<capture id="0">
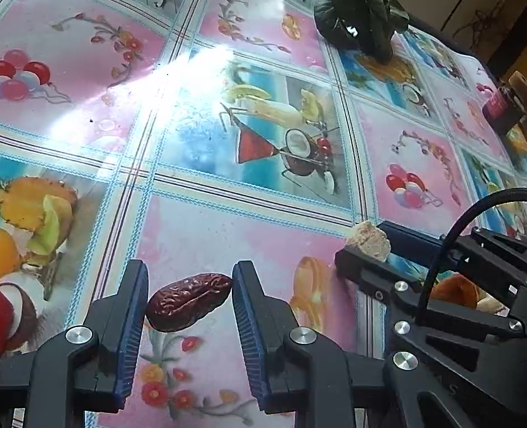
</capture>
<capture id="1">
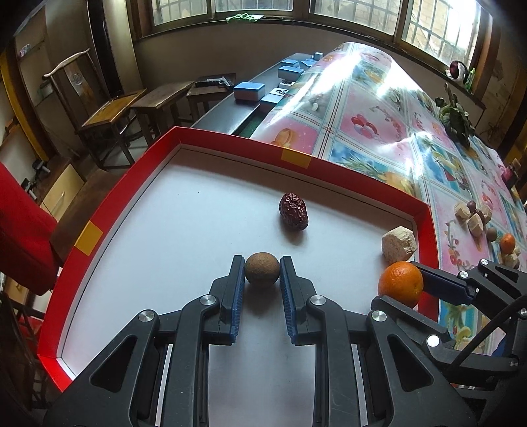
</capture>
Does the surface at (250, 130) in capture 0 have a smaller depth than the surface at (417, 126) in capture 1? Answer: yes
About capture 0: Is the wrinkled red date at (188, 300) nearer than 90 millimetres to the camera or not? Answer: no
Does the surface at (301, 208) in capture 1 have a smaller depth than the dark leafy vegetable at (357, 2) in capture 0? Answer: yes
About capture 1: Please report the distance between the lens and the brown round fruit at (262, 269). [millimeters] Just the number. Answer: 109
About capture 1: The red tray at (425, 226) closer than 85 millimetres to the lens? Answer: no
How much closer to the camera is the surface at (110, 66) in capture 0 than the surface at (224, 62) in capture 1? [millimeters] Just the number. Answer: 885
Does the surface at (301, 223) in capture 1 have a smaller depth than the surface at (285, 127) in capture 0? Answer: yes
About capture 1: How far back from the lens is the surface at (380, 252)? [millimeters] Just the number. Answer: 143
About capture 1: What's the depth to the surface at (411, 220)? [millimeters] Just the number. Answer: 158
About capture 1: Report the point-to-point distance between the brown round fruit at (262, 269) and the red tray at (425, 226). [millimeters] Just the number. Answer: 151
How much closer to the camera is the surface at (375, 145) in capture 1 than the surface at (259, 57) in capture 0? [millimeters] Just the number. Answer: 49
